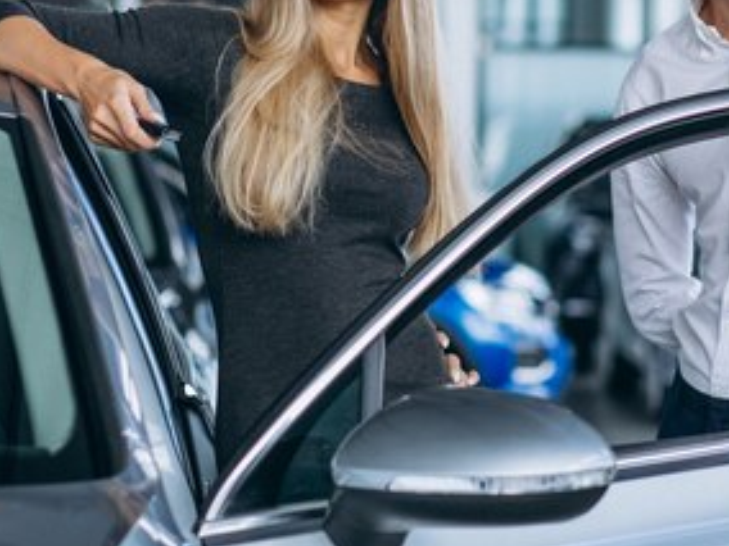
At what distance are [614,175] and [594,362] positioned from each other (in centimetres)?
1329

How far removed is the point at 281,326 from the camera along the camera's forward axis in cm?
287

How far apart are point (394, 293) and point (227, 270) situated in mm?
586

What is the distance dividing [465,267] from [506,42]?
2506 cm

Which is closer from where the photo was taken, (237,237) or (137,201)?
(237,237)

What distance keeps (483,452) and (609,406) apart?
11885mm

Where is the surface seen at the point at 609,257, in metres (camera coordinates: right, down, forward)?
(1.49, -0.09, 14.76)

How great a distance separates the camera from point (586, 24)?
27.3m

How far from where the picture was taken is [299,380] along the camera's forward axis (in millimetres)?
2357

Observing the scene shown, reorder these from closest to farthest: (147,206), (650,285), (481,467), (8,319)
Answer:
1. (481,467)
2. (8,319)
3. (650,285)
4. (147,206)

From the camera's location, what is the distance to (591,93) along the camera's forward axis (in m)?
27.2

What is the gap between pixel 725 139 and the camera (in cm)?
297

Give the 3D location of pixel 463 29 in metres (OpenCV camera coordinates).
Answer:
(0.78, -1.92, 19.04)

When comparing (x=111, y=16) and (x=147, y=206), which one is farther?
(x=147, y=206)

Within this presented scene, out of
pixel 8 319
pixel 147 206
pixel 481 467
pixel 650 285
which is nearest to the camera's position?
pixel 481 467

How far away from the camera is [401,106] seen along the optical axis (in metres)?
3.07

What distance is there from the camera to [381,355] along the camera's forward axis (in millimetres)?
2489

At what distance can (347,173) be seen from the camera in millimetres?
2944

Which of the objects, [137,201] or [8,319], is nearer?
[8,319]

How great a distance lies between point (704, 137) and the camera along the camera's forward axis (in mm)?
2534

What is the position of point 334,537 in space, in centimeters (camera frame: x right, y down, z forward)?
(-3, 25, 228)

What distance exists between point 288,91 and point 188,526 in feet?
2.51

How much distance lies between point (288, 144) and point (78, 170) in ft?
1.00
